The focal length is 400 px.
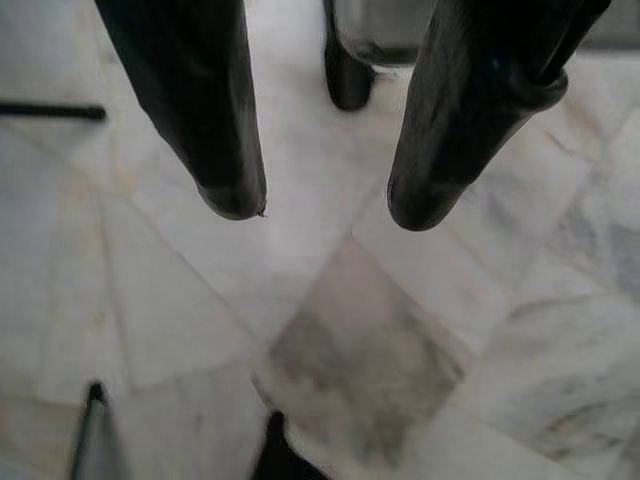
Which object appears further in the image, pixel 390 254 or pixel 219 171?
pixel 390 254

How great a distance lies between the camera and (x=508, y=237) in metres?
0.647

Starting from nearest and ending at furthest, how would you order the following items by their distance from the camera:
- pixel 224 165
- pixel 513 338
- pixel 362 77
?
pixel 224 165 → pixel 362 77 → pixel 513 338

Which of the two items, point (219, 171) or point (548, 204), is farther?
point (548, 204)

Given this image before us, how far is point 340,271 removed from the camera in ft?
2.103

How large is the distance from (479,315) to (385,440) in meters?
0.269

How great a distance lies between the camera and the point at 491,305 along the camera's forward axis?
2.179 feet

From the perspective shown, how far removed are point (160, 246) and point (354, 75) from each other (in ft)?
1.266

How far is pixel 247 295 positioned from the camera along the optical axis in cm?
64.0

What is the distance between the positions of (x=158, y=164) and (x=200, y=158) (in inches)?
23.30

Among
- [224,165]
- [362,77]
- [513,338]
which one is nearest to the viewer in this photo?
[224,165]

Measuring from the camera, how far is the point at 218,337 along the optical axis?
64.7cm

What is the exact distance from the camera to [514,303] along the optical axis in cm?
66.6

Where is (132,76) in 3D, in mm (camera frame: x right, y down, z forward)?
(-28, -25, 60)

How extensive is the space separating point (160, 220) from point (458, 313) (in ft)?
1.640

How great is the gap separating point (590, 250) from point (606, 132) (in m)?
0.189

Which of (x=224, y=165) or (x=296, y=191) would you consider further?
(x=296, y=191)

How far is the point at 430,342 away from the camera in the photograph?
668 mm

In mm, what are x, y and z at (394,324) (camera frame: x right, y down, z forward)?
(121, 130, 660)

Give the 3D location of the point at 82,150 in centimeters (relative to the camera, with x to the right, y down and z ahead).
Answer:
(-35.7, -14.2, 60.0)

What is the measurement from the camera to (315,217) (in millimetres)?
625

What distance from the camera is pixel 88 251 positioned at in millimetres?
623

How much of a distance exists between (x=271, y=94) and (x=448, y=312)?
442 millimetres
